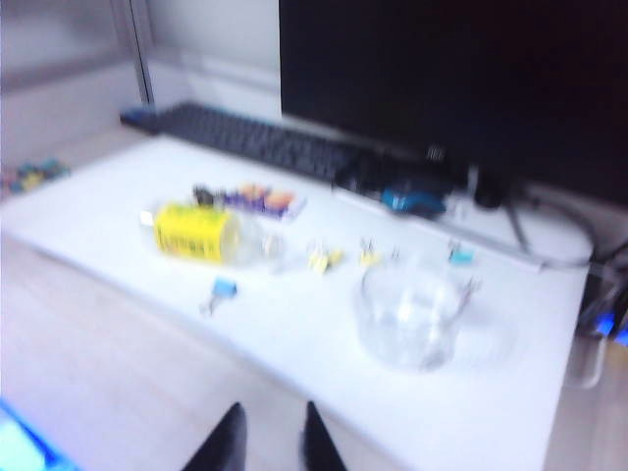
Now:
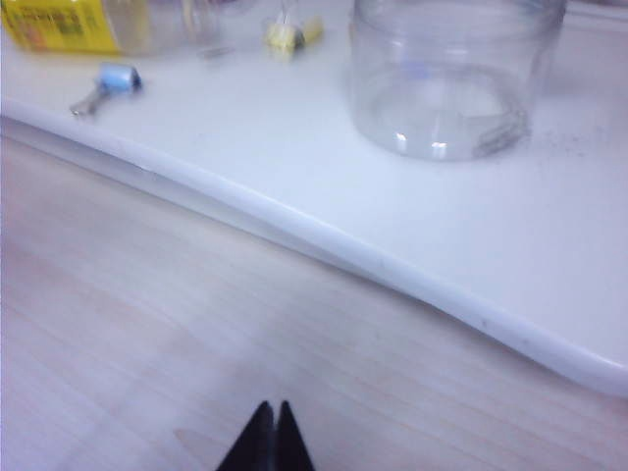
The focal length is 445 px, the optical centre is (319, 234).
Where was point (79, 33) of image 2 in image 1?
[202, 251]
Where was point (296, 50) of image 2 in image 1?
[327, 268]
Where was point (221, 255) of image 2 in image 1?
[276, 402]
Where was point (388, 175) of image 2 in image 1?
[373, 374]
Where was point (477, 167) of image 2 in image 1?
[420, 373]
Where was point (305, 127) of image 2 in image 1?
[331, 333]
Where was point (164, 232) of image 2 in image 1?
[242, 382]
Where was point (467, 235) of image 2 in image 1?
[409, 418]
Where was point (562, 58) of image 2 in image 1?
[483, 293]
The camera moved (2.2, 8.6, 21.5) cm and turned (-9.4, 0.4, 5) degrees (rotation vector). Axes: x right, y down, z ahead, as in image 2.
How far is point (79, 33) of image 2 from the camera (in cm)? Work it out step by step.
In image 1: (202, 251)
Lens distortion: small
Without the rotation = (202, 251) rotated by (9.4, -0.4, -5) degrees = (197, 188)
Disparity in y = 188 - 33 = 155 px
Pixels from centre = 188 - 234 = -46 px
Depth = (focal length * move down - pixels from centre * move ahead) / disparity = (445 * 8.6 - (-46) * 21.5) / 155 = (3827 - (-989)) / 155 = 4816 / 155 = 31.1 cm
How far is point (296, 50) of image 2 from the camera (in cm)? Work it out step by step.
In image 1: (327, 268)
Lens distortion: small
Without the rotation = (327, 268) rotated by (9.4, -0.4, -5) degrees = (324, 194)
Disparity in y = 194 - 50 = 144 px
Pixels from centre = 194 - 234 = -40 px
Depth = (focal length * move down - pixels from centre * move ahead) / disparity = (445 * 8.6 - (-40) * 21.5) / 144 = (3827 - (-860)) / 144 = 4687 / 144 = 32.5 cm
